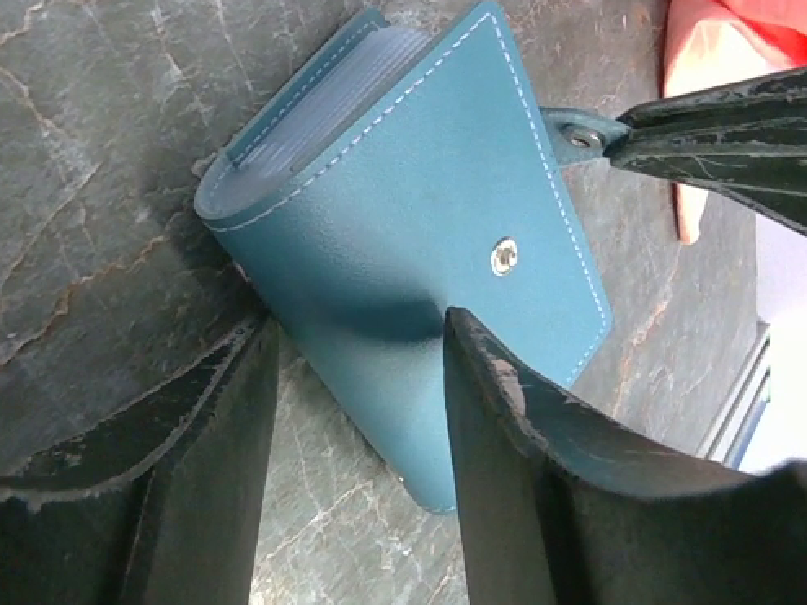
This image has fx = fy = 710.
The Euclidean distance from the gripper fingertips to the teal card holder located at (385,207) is 2.9 centimetres.
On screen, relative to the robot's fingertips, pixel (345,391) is lower.
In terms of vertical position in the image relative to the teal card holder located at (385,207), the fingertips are further down.
